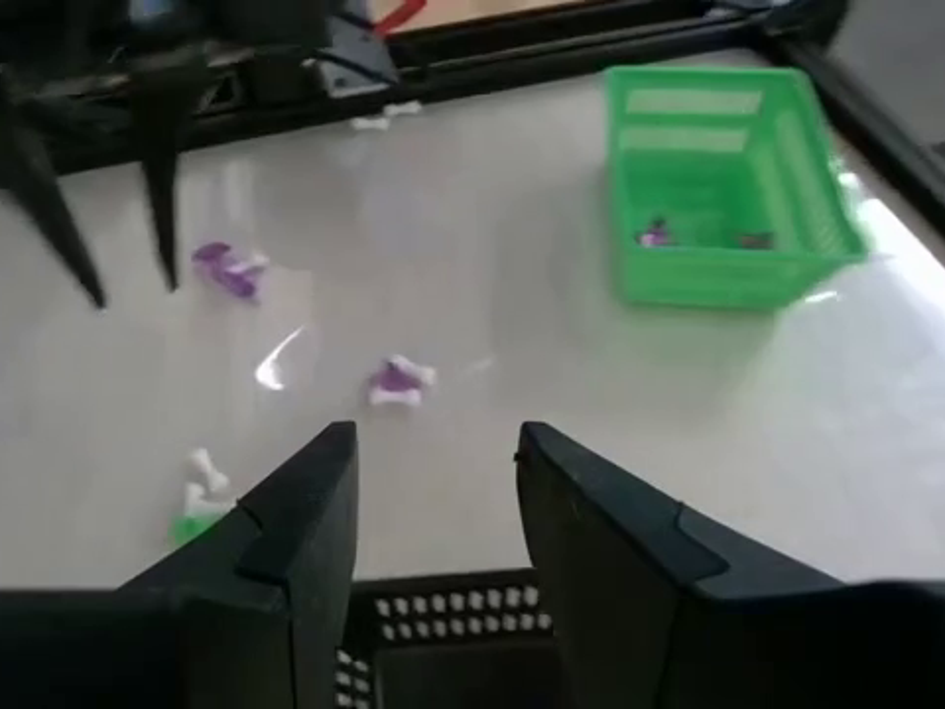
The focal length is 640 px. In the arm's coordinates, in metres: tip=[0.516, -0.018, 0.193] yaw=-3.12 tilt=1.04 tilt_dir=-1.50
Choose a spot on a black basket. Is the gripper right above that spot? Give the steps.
Black basket: at (449, 646)
Going straight down, the gripper lands at: (460, 683)
Error right in the picture ≈ -0.004 m
Error up in the picture ≈ 0.013 m
Picture right, in the arm's axes = (cos(yaw), sin(yaw)) = (cos(-3.12), sin(-3.12)) = (-1.000, -0.022)
Picture up, in the arm's axes = (-sin(yaw), cos(yaw)) = (0.022, -1.000)
Move = error right × picture right + error up × picture up = -0.004 × (-1.000, -0.022) + 0.013 × (0.022, -1.000) = (0.004, -0.013) m
New position = tip + move = (0.516, -0.018) + (0.004, -0.013) = (0.520, -0.031) m
Length of the move = √(0.004² + (-0.013)²) = 0.014 m
Lined up (within 0.02 m)? 0.014 < 0.02, so yes
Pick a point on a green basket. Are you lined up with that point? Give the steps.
Green basket: at (721, 156)
Going straight down, the gripper lands at: (460, 683)
Error right in the picture ≈ 0.186 m
Error up in the picture ≈ 0.296 m
Picture right, in the arm's axes = (cos(yaw), sin(yaw)) = (cos(-3.12), sin(-3.12)) = (-1.000, -0.022)
Picture up, in the arm's axes = (-sin(yaw), cos(yaw)) = (0.022, -1.000)
Move = error right × picture right + error up × picture up = 0.186 × (-1.000, -0.022) + 0.296 × (0.022, -1.000) = (-0.179, -0.300) m
New position = tip + move = (0.516, -0.018) + (-0.179, -0.300) = (0.337, -0.318) m
Length of the move = √((-0.179)² + (-0.300)²) = 0.349 m
Lined up (within 0.02 m)? 0.349 ≥ 0.02, so no
